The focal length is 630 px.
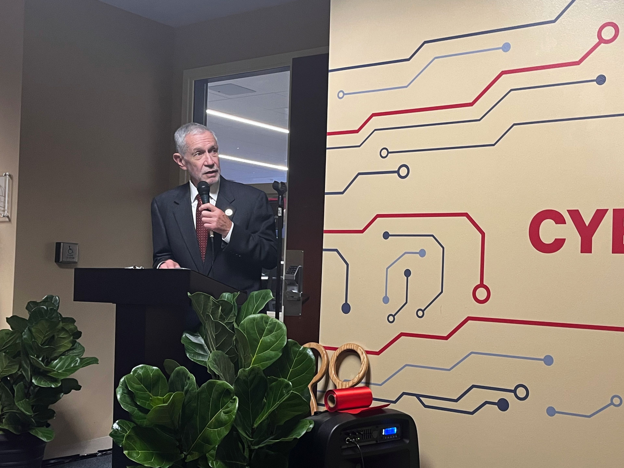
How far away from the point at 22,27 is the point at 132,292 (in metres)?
2.38

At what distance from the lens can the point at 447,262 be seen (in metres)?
2.10

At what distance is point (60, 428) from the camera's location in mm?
3803

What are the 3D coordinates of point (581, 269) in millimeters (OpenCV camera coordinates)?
(804, 106, 1881)

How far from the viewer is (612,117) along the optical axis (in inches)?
73.0

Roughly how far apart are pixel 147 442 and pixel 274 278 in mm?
2588

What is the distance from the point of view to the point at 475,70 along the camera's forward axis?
208 centimetres

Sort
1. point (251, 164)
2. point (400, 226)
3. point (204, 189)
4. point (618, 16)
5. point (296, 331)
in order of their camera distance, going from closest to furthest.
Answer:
point (618, 16) < point (400, 226) < point (204, 189) < point (296, 331) < point (251, 164)

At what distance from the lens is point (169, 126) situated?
179 inches

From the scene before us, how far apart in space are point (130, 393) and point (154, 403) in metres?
0.11

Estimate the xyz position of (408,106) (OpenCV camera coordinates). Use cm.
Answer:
(34, -44, 220)

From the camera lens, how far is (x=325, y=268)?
2.35 m

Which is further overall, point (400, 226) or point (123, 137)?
point (123, 137)

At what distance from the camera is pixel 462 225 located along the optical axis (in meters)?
2.07

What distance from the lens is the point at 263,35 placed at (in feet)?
13.6

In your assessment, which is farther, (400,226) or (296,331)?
(296,331)

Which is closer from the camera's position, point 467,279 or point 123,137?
point 467,279

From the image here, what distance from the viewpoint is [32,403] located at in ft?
10.1

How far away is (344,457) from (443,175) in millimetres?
957

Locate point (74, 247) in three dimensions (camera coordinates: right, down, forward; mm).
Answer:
(-1473, 87, 3908)

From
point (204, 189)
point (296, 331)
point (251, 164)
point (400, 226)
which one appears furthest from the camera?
point (251, 164)

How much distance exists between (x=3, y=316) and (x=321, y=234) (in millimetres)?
1901

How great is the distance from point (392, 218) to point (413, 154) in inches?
9.1
